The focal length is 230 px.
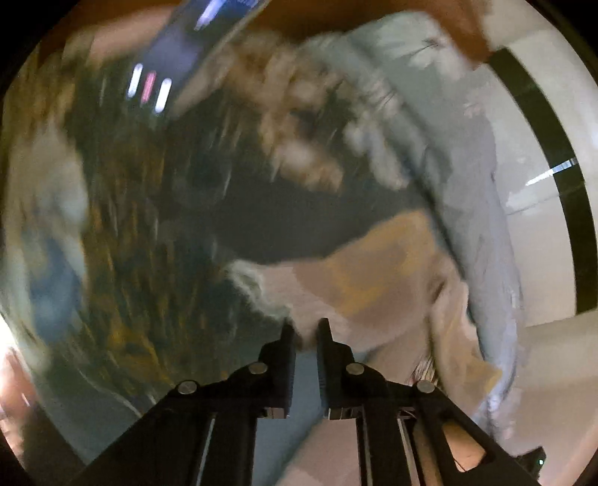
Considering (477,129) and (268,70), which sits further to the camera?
(477,129)

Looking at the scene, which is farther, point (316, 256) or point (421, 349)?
point (421, 349)

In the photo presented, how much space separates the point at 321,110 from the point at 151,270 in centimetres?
32.9

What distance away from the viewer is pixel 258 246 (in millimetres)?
193

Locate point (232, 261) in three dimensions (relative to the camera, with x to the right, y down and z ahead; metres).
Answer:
(-0.054, 0.001, 0.176)

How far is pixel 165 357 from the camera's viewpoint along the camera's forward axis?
12.7 cm

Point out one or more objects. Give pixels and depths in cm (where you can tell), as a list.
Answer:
- sweater (373, 284)
- light blue quilt (460, 156): 35.9 cm
- dark floral blanket (123, 232): 13.1 cm
- phone (179, 63)

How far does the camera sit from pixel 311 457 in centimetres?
15.1

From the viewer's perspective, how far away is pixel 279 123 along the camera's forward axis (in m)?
0.25

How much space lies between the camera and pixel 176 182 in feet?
0.54

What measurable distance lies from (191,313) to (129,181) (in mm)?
118

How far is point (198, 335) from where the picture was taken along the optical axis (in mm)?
145

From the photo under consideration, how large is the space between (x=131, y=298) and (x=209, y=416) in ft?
0.36

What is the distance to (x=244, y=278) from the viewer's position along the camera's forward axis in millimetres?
177

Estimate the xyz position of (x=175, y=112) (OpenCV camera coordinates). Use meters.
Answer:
(-0.129, -0.152, 0.174)

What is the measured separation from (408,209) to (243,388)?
0.38 metres

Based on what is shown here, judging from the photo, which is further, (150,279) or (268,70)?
(268,70)

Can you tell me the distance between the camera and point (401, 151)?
402 mm
